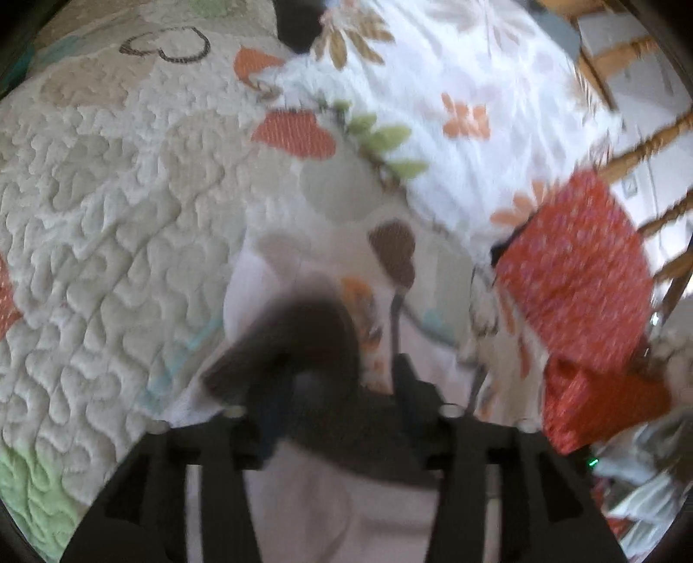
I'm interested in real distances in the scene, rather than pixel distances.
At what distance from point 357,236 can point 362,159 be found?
10.7 centimetres

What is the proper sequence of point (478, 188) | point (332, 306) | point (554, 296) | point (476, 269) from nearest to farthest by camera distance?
point (332, 306) < point (478, 188) < point (476, 269) < point (554, 296)

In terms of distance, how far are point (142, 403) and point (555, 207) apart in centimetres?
57.9

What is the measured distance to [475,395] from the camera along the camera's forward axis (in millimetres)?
266

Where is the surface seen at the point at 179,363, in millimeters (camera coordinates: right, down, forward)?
(-88, 39, 120)

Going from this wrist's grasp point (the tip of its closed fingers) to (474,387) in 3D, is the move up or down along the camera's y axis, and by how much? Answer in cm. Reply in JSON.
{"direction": "down", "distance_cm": 7.9}

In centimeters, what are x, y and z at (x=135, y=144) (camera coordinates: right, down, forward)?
(-14.4, -10.1, 12.1)

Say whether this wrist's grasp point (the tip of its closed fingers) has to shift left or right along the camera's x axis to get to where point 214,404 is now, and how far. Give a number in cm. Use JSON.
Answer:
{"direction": "left", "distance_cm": 5.6}

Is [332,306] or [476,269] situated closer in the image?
[332,306]

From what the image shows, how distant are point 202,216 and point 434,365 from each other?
23.4 cm

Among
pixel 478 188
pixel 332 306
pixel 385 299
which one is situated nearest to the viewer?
pixel 332 306

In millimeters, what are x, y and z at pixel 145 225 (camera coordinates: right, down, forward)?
(-117, -39, 123)

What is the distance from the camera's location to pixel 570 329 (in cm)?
50.6

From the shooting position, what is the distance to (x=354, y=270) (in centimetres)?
22.5

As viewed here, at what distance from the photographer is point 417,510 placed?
15.2cm

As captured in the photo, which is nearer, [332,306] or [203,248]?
[203,248]

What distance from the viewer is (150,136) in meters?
0.130

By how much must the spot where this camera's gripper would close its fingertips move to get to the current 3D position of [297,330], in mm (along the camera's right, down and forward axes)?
(-24, -13, 12)

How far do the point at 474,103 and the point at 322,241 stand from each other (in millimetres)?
256

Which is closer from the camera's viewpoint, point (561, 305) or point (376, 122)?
point (376, 122)

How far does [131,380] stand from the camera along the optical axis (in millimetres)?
99

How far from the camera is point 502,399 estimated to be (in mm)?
334

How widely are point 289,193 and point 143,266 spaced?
0.128 metres

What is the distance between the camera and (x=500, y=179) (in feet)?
0.904

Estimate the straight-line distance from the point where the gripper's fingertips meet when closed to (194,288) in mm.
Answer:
94

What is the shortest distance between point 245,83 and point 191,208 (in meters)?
0.167

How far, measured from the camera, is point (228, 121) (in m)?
0.180
